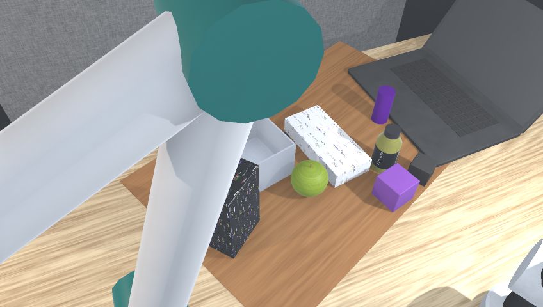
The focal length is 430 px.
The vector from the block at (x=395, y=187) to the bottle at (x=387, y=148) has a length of 81 mm.
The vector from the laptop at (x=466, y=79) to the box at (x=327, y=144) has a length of 433 mm.
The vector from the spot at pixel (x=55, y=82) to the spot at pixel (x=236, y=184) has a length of 809 mm.
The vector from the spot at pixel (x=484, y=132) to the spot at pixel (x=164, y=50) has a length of 885 mm.
